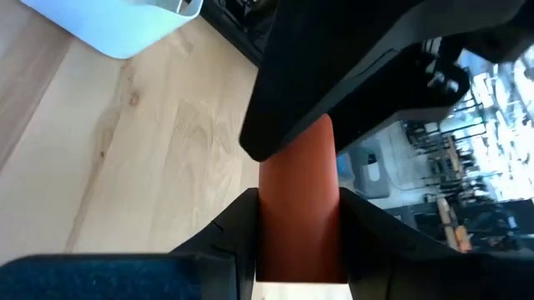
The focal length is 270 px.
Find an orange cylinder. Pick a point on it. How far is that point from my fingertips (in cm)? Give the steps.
Where the fingertips would meet: pixel (295, 197), depth ≈ 10.9 cm
Orange cylinder: pixel (299, 253), depth ≈ 7.8 cm
Forward = object depth - fingertip depth = 7.8 - 10.9 = -3.1 cm
Right of the fingertips ≈ -0.2 cm
Down from the fingertips ≈ 1.1 cm
Total distance = √(forward² + right² + down²) = √((-3.1)² + (-0.2)² + 1.1²) = 3.3 cm
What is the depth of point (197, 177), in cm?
25.4
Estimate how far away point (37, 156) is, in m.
0.161
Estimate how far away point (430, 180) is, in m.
3.838
